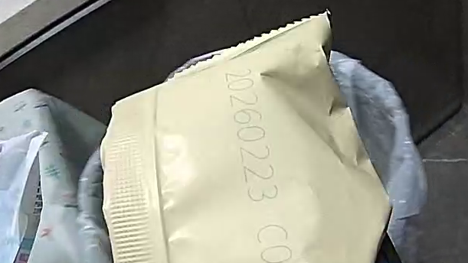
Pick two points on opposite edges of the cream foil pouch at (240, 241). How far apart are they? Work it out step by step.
Real size ≈ 5.6 cm
Edge pixels: (112, 248), (382, 234)
Size in pixels = √((382 − 112)² + (248 − 234)²) = 270 px
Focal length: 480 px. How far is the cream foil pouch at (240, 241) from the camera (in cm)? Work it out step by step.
Depth = focal length × real size ÷ size in pixels = 480 × 5.6 ÷ 270 = 10.0 cm
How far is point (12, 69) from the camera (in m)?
0.56
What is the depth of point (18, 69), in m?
0.56
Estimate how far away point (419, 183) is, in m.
0.27
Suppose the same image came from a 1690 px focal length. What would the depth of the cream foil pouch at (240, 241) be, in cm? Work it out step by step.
Depth = focal length × real size ÷ size in pixels = 1690 × 5.6 ÷ 270 = 35.1 cm
